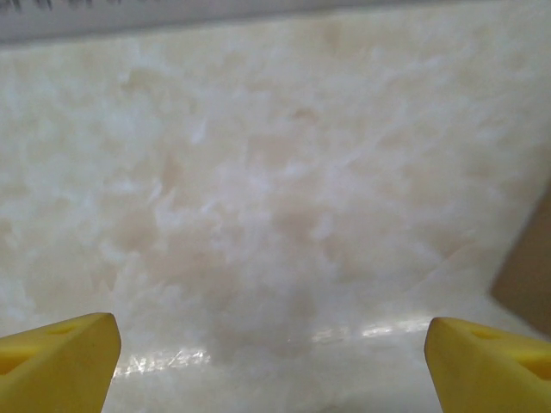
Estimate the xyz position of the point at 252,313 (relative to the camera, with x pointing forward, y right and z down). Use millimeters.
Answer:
(265, -13, 82)

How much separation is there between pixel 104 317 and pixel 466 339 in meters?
0.089

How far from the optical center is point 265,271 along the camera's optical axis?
274 mm

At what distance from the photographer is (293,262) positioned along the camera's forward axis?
276 mm

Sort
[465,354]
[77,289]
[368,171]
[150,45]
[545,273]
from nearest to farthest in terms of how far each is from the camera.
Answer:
[465,354] → [545,273] → [77,289] → [368,171] → [150,45]

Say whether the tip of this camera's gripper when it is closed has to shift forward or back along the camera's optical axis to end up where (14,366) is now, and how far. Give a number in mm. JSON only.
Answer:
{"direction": "back", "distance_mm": 22}

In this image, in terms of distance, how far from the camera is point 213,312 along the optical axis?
0.866ft

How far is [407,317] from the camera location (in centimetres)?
26.8

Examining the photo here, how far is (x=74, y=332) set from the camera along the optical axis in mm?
78

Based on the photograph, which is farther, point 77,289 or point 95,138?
point 95,138

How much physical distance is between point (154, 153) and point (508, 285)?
0.308 metres

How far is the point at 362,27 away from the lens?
0.341 meters

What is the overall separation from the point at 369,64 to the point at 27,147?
326 mm

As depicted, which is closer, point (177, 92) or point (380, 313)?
point (380, 313)

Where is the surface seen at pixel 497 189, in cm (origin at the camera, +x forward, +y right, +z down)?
(29.9, 20.3, -1.8)

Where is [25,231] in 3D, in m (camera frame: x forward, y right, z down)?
(0.276, -0.202, 0.018)

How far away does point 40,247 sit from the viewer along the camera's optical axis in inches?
10.76

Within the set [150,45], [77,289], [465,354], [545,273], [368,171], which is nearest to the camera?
[465,354]

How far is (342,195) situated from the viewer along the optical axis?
29.3 cm

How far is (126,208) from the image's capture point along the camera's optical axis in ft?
0.932

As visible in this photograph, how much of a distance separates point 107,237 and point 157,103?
12.8cm

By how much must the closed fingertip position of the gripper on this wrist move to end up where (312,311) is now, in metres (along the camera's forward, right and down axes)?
(0.173, 0.033, 0.046)

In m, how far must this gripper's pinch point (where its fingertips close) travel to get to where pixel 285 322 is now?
0.179

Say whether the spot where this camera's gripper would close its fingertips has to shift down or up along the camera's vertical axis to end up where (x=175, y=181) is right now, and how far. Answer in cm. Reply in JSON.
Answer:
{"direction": "up", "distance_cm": 5.8}

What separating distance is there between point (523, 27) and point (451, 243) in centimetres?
25.1

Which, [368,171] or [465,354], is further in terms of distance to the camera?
[368,171]

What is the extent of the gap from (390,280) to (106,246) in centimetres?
23.3
